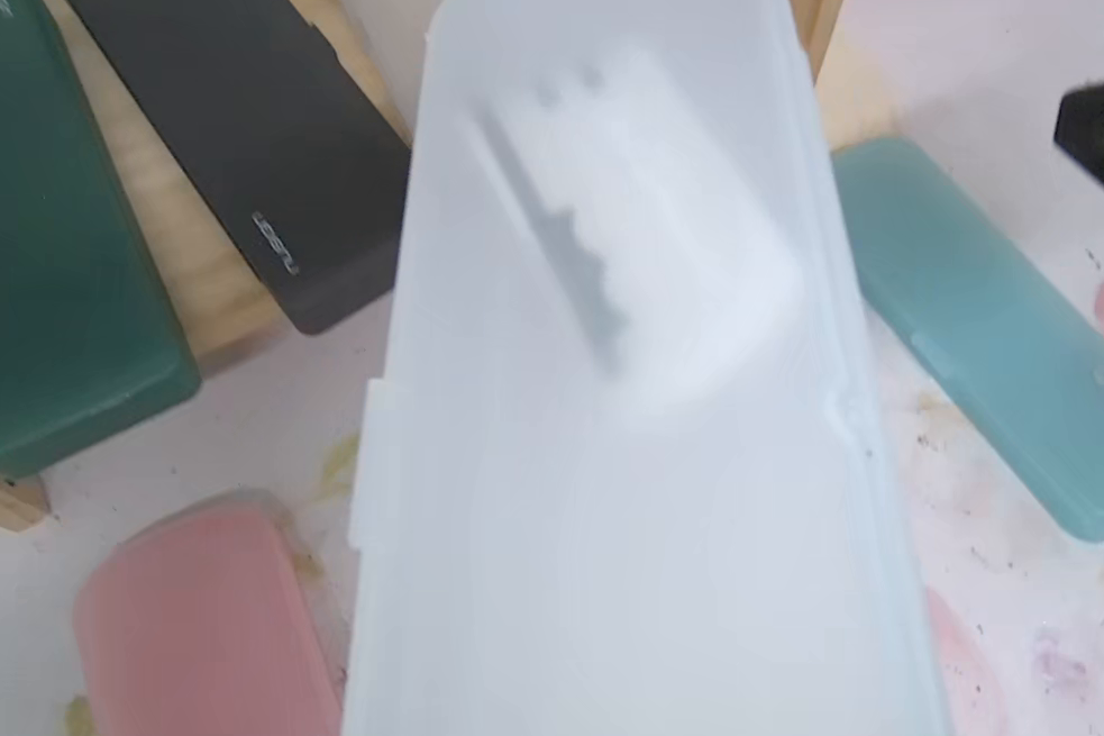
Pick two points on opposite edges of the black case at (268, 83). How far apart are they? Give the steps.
Real size ≈ 7.0 cm
Edges: (171, 151), (328, 42)
Apparent size = √((328 − 171)² + (151 − 42)²) = 191 px
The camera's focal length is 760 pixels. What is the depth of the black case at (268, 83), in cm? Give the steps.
Distance from the camera = focal length × real size ÷ apparent size = 760 × 7.0 ÷ 191 = 27.9 cm
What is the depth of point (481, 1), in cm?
15.9
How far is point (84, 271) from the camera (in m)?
0.25
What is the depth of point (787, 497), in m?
0.10
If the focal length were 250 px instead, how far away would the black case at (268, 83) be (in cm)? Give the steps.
Distance from the camera = focal length × real size ÷ apparent size = 250 × 7.0 ÷ 191 = 9.2 cm
